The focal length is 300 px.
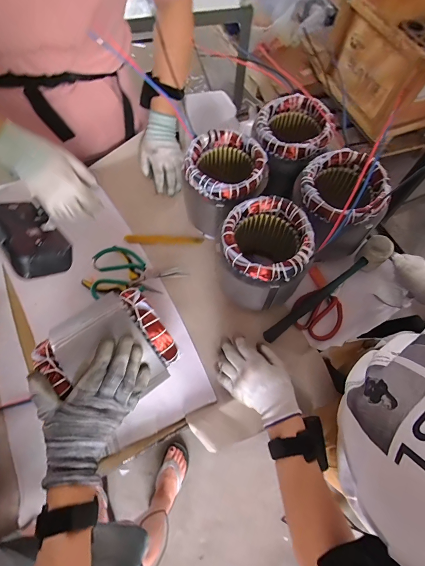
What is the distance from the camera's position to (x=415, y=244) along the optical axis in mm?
1710

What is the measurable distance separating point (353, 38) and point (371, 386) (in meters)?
2.41

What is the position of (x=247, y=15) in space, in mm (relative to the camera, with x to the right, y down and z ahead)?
(128, -973, 1080)

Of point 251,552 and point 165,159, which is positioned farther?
point 251,552

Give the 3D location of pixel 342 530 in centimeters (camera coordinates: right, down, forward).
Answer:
(15.1, 28.8, 34.5)

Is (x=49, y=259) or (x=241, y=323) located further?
(x=241, y=323)

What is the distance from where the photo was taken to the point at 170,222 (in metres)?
0.67

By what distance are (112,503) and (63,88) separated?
130.6 centimetres

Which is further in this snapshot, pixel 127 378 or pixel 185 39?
pixel 185 39

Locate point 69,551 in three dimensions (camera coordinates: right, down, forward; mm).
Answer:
(-140, 263, 291)

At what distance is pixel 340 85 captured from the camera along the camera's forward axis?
1.96 metres

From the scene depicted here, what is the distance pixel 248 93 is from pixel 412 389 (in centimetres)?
270.2

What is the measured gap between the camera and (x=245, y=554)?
1.09 metres

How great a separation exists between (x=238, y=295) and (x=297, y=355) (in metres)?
0.15

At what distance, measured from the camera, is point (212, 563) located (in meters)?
1.09

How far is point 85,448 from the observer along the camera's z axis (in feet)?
1.13

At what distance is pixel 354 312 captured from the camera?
1.824 feet

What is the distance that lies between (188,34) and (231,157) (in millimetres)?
273

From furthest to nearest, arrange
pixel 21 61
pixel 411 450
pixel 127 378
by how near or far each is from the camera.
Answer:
pixel 21 61 > pixel 127 378 > pixel 411 450

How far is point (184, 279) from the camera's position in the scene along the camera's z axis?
0.58m

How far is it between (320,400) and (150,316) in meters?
0.31

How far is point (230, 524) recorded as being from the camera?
112.9cm

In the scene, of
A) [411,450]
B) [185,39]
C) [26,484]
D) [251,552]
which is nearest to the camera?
[411,450]
